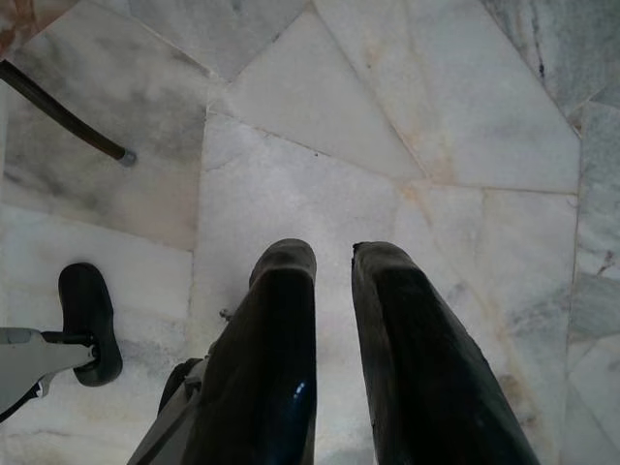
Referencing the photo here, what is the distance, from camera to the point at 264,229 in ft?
2.110

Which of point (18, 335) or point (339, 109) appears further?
point (339, 109)

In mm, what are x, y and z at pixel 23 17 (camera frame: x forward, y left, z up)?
(622, 452, 336)

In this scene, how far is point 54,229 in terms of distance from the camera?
0.629m

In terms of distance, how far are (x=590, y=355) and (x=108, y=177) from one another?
871 mm

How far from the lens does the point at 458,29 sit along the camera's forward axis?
0.653 meters

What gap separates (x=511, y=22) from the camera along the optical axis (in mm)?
656

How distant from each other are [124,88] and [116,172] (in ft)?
0.448

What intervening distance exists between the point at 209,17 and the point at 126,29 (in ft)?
0.440

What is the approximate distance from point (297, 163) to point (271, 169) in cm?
4.4

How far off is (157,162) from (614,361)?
0.852 metres

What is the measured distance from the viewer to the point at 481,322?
66.7 cm

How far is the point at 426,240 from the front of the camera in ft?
2.159

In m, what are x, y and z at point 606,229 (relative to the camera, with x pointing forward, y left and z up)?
(0.675, -0.516, 0.002)

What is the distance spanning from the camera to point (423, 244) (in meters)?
0.658

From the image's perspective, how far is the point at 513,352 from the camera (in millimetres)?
672

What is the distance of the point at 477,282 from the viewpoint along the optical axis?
665 millimetres

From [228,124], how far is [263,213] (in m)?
0.156

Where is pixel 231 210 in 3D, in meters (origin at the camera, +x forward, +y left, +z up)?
(0.640, 0.128, 0.031)
